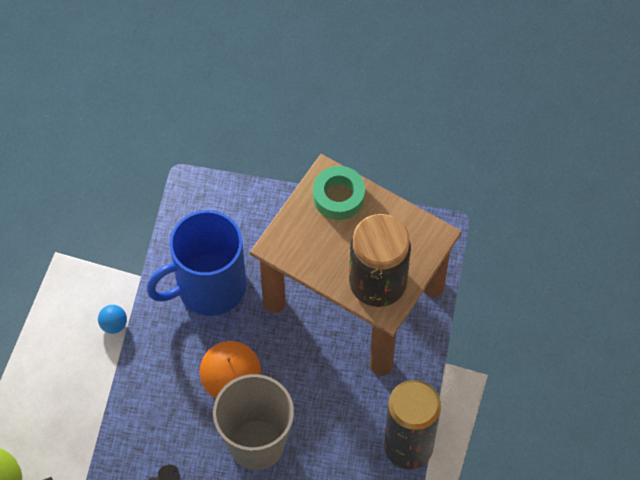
Operator: Let me check the distance from the jar at column 379, row 260 to the mug at column 204, row 253.
Robot: The Euclidean distance from the jar at column 379, row 260 to the mug at column 204, row 253 measures 0.32 m.
Operator: What's the camera's distance to the ball at column 112, row 319?
Robot: The range from the camera to the ball at column 112, row 319 is 1.76 m.
Operator: dist the key at column 167, row 473 to the ball at column 112, row 319?
Robot: Going straight from the key at column 167, row 473 to the ball at column 112, row 319 covers 0.18 m.
Operator: Tell me if the surface at column 359, row 327 is nearer to the camera than 4 m. Reply YES or NO.
Robot: YES
Operator: Determine the additional camera distance of the mug at column 204, row 253 over the surface at column 369, row 235.
Robot: Seen from the camera, the mug at column 204, row 253 lies further off than the surface at column 369, row 235 by about 0.25 m.
Operator: please estimate depth for the jar at column 379, row 260
Robot: From the viewpoint of this photo, the jar at column 379, row 260 is 1.56 m away.
Operator: For this image, determine the depth of the surface at column 576, row 402.
Robot: The camera is separated from the surface at column 576, row 402 by 2.50 m.
Operator: What's the spatial distance between the surface at column 114, row 63 and the surface at column 359, row 327?
Robot: The distance from the surface at column 114, row 63 to the surface at column 359, row 327 is 1.15 m.
